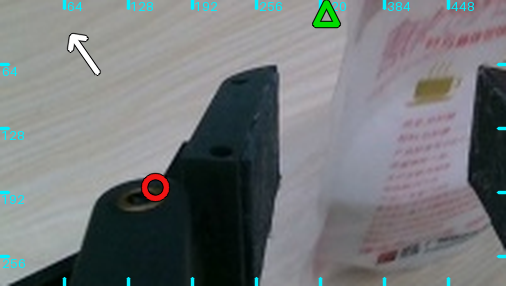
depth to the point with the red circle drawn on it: 0.080 metres
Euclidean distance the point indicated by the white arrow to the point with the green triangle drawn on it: 0.142 metres
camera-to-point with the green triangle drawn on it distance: 0.325 metres
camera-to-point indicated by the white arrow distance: 0.310 metres
